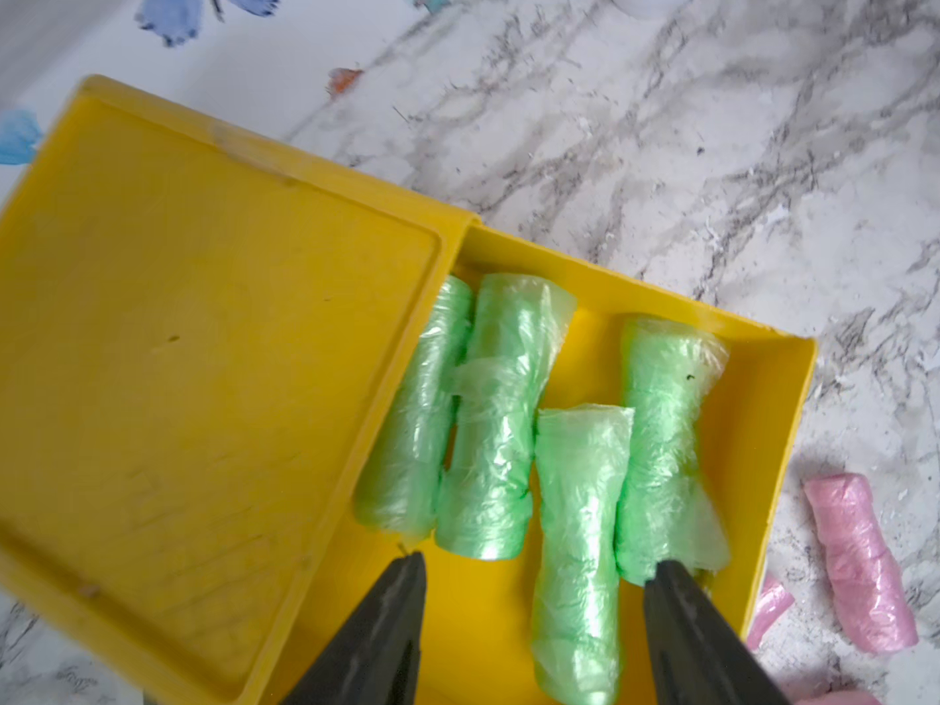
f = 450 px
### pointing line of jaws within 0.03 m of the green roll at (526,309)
yes

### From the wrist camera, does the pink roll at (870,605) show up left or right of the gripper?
right

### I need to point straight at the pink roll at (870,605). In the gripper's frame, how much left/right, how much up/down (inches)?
9 to the right / 8 down

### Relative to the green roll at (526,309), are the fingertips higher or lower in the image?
lower

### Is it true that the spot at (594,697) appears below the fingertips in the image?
yes

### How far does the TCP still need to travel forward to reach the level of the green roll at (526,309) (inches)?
4

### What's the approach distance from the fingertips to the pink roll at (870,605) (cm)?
12

